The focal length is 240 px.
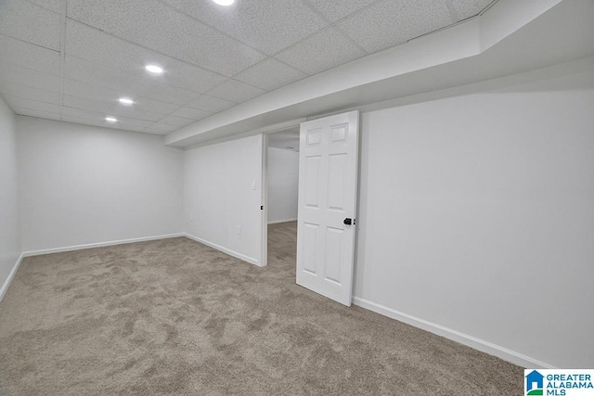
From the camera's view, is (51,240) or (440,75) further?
(51,240)

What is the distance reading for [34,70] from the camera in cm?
223

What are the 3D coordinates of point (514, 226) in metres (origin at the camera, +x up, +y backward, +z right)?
(-0.21, -1.76, 1.63)

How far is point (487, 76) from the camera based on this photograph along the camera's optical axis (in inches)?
70.5

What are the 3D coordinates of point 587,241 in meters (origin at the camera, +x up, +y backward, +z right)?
(-0.28, -1.52, 1.88)

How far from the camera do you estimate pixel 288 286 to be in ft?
10.1

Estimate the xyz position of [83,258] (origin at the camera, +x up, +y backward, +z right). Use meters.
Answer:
(-1.03, -4.02, -3.64)

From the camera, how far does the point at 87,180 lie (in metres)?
4.53

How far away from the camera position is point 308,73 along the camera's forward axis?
7.40ft

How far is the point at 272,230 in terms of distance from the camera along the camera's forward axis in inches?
264

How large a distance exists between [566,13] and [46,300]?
186 inches

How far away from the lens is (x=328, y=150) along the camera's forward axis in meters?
2.71

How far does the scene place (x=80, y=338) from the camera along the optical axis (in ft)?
6.50

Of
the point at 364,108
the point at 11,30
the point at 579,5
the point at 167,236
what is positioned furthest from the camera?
the point at 167,236

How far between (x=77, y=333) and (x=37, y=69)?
96.0 inches

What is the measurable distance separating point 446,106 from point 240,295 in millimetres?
2872

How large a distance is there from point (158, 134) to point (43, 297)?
11.9 feet

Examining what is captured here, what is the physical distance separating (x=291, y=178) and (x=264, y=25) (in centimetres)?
663

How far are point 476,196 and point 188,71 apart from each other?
2.77 m

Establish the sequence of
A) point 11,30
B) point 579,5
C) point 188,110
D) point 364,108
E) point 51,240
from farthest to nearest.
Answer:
point 51,240 > point 188,110 > point 364,108 > point 11,30 > point 579,5

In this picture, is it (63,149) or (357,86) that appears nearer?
(357,86)

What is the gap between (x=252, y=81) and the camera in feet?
7.97

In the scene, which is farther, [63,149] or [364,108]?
[63,149]
